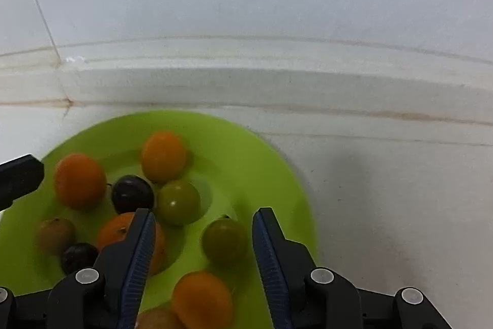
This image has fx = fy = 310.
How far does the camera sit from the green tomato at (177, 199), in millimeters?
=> 186
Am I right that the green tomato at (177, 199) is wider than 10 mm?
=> yes
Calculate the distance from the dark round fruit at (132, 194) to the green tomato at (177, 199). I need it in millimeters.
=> 28
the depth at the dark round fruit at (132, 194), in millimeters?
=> 187
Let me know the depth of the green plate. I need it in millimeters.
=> 207
